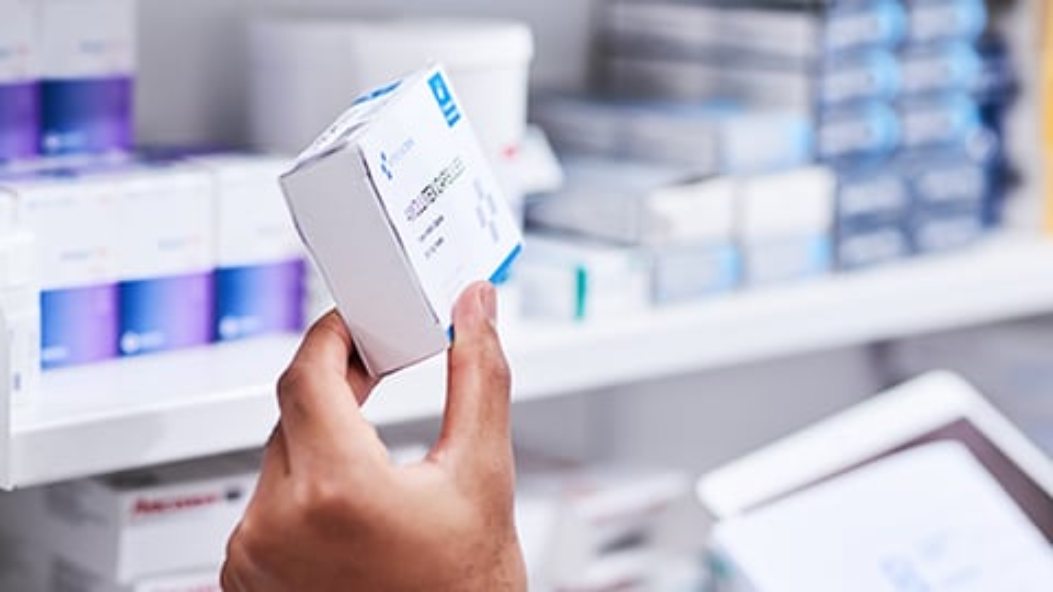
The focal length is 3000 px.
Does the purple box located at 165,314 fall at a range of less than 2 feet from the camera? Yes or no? No
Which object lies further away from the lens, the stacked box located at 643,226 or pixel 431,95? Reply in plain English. Looks like the stacked box located at 643,226.
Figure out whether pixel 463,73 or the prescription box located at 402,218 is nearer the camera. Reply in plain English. the prescription box located at 402,218
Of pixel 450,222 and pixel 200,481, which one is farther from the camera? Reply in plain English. Probably pixel 200,481.
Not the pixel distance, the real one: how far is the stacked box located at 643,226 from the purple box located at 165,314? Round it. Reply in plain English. About 1 foot, straight-line.
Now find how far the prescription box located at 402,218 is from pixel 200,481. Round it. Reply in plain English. 1 foot or so.
